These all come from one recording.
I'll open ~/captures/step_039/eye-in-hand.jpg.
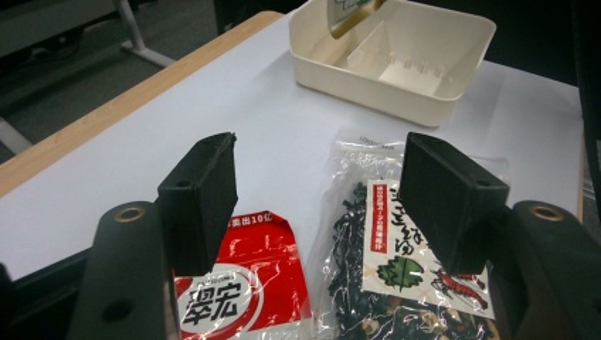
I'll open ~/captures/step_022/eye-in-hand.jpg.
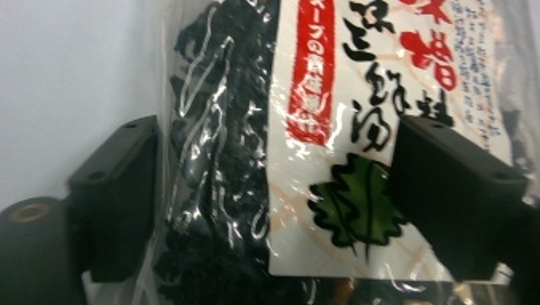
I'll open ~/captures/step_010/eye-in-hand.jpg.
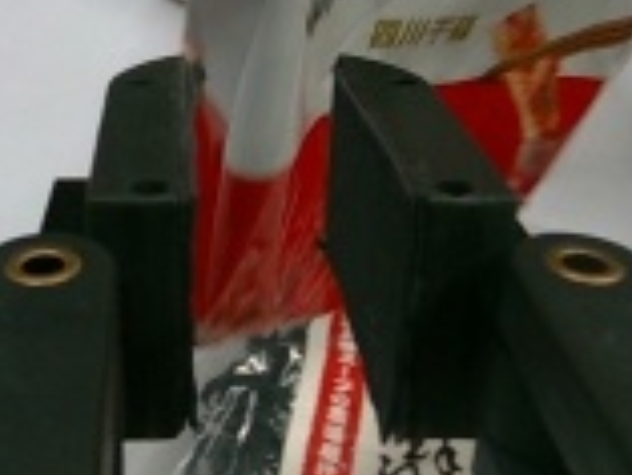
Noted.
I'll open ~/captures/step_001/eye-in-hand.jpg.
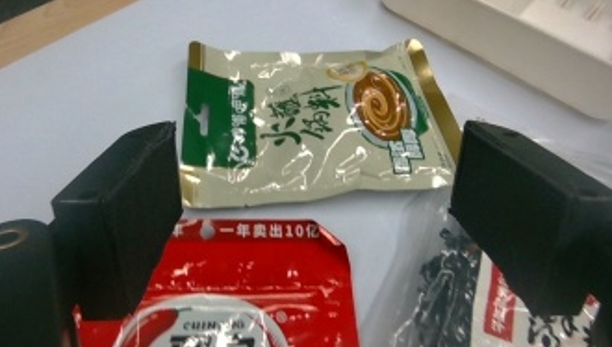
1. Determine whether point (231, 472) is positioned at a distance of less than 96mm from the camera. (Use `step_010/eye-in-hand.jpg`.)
Nope.
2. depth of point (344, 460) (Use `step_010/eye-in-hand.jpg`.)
It's roughly 244mm from the lens.
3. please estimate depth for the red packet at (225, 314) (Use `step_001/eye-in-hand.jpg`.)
Looks like 204mm.
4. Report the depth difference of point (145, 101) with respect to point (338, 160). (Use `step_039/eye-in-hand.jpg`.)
93mm.
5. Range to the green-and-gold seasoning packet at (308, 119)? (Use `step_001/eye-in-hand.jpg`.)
273mm or so.
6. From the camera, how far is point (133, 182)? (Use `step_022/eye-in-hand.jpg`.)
Its depth is about 76mm.
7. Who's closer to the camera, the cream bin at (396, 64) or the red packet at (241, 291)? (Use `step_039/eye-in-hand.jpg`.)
The red packet sits closer.
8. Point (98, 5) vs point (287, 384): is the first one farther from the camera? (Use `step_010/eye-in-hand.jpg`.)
Yep.
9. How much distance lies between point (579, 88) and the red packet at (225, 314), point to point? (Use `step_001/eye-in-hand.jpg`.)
About 286mm apart.
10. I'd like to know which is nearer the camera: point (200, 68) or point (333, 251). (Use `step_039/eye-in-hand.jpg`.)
Point (333, 251), it seems.
